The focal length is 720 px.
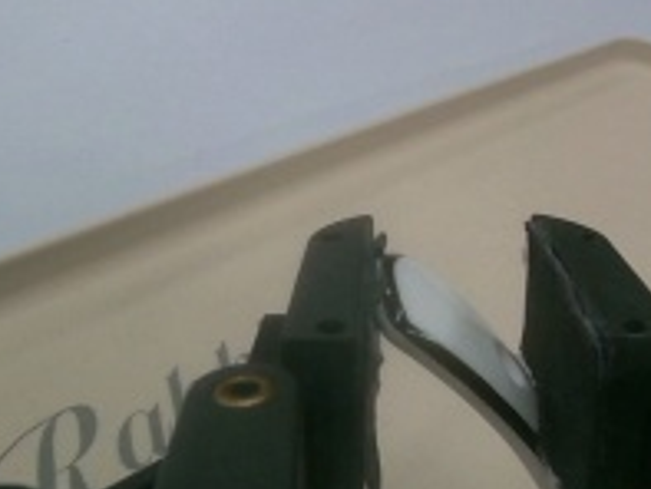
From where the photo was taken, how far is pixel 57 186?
0.656ft

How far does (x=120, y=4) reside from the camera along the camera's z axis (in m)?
0.26

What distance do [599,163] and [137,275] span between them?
18.3 centimetres

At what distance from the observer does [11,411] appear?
15.4 cm

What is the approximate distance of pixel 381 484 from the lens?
16.2 centimetres

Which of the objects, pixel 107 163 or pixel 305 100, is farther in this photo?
pixel 305 100

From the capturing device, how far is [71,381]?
16.1 cm

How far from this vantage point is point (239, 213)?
0.20 m

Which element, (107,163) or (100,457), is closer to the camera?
(100,457)

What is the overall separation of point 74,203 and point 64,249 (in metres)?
0.03

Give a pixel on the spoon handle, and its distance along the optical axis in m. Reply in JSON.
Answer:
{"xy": [460, 332], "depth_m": 0.094}

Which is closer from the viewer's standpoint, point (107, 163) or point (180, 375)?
point (180, 375)

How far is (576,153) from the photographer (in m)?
0.27

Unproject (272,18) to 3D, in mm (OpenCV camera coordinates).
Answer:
(-20, -90, 285)

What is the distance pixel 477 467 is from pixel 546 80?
0.611 feet

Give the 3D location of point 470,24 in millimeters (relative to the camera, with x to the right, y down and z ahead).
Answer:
(68, -102, 327)

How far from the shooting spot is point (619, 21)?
1.238 ft

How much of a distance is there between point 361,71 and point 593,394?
219 millimetres
